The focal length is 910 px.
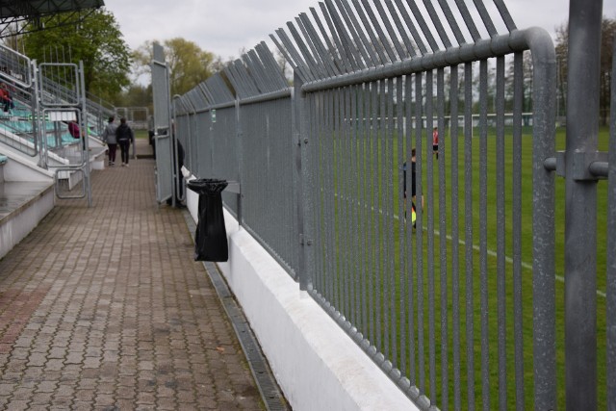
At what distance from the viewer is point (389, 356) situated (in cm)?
387

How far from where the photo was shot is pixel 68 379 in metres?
6.14

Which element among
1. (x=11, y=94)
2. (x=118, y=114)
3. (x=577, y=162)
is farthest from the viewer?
(x=118, y=114)

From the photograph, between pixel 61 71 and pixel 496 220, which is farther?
pixel 61 71

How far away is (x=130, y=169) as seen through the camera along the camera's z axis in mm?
33406

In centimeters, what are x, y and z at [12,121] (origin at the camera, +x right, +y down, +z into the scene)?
(-681, -193, 2106)

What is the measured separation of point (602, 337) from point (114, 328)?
13.1 feet

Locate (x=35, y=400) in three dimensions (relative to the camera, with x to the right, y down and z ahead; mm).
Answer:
(-1696, 1214, 5672)

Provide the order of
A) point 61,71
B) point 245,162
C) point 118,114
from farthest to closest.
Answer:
point 118,114
point 61,71
point 245,162

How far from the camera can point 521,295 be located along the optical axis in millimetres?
2424

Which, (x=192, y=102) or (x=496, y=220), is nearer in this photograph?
(x=496, y=220)

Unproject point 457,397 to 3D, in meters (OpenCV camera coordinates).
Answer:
(0.49, 0.62, 2.97)

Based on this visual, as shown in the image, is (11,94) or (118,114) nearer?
(11,94)

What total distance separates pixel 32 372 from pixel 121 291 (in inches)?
123

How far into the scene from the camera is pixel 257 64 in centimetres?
691

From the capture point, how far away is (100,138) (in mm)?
41469

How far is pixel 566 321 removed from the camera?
2205 millimetres

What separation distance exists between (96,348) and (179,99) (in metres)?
13.1

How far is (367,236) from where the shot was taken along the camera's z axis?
158 inches

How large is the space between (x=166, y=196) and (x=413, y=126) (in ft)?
47.1

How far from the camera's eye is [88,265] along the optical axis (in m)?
11.2

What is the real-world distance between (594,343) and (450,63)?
102cm

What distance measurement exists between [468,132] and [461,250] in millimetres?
591
